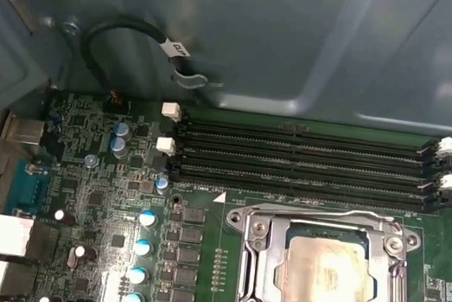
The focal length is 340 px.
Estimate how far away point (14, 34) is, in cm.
12.2
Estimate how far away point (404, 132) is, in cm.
19.4
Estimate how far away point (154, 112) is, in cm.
19.6
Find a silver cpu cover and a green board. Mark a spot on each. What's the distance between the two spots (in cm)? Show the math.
Silver cpu cover: pixel (327, 285), depth ≈ 16.6 cm
Green board: pixel (106, 195), depth ≈ 18.3 cm
Offset in the image plane ≈ 12.1 cm
Depth offset = 18.3 − 16.6 = 1.7 cm
Straight-line distance = √(offset in the image plane² + depth offset²) = √(12.1² + 1.7²) = 12.2 cm
